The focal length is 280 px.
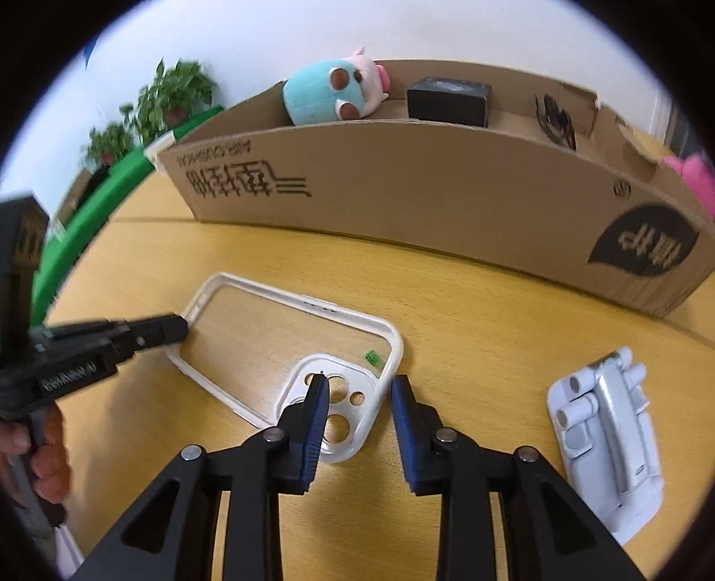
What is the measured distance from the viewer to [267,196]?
0.584ft

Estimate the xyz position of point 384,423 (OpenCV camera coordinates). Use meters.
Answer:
(0.012, 0.053, 0.121)

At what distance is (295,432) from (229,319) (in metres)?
0.118

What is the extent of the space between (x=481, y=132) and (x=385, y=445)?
0.143 m

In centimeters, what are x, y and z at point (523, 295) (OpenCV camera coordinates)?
(9.8, -0.9, 14.2)

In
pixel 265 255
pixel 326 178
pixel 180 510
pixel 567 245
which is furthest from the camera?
pixel 265 255

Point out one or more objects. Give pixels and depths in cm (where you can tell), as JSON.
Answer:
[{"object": "blue plush", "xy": [331, 96], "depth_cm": 23.1}, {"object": "white phone stand", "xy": [607, 429]}, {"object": "black box", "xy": [449, 100], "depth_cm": 24.2}]

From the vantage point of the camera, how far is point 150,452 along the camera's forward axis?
12.5 cm

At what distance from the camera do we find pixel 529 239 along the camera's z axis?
0.122 metres

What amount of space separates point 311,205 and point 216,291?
9.5cm

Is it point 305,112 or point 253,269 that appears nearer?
point 253,269

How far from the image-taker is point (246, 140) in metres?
0.136

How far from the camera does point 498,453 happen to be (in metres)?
0.068

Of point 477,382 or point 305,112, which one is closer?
point 477,382

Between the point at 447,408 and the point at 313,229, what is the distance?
15.1cm

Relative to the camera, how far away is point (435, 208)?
135 millimetres

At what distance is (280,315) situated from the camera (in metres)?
0.164

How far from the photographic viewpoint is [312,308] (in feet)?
0.531
